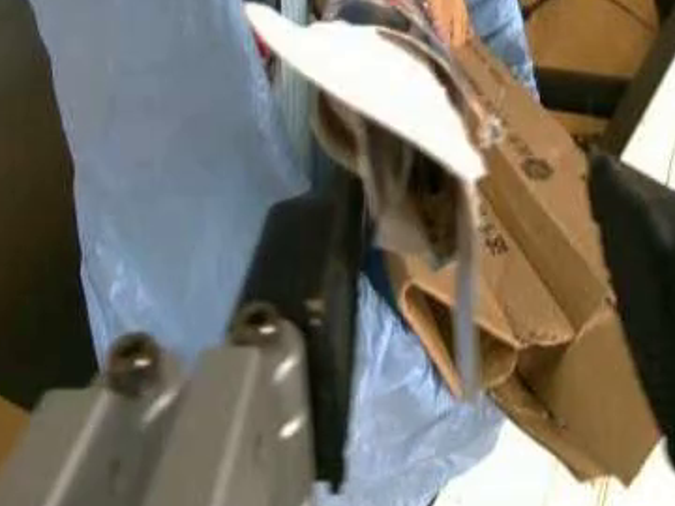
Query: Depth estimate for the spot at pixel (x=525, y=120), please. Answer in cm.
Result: I'd say 24.4 cm.
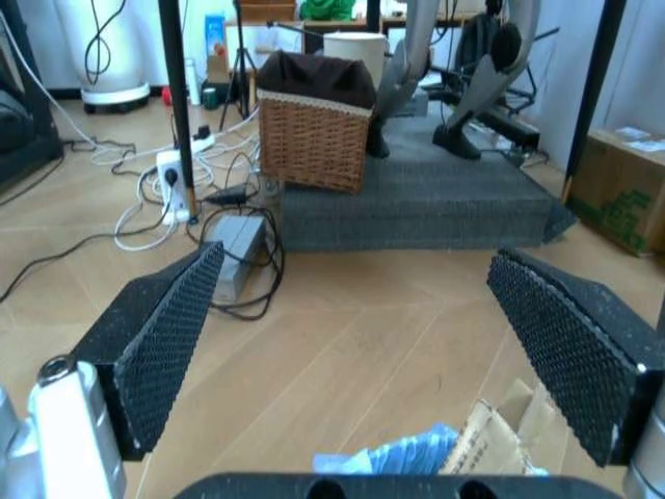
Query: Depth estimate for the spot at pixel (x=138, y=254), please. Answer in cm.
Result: I'd say 95.7 cm.
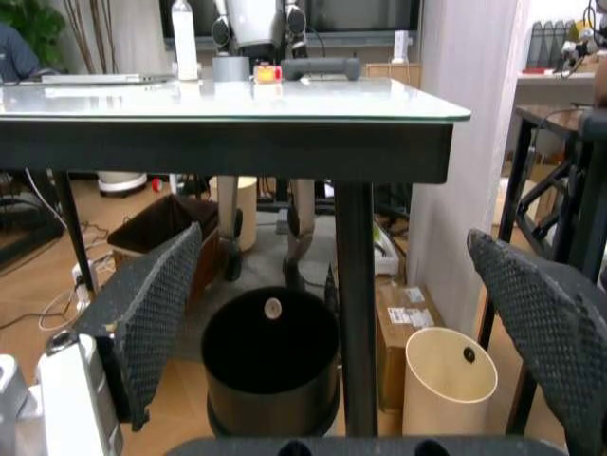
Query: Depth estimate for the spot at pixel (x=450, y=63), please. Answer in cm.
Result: I'd say 93.5 cm.
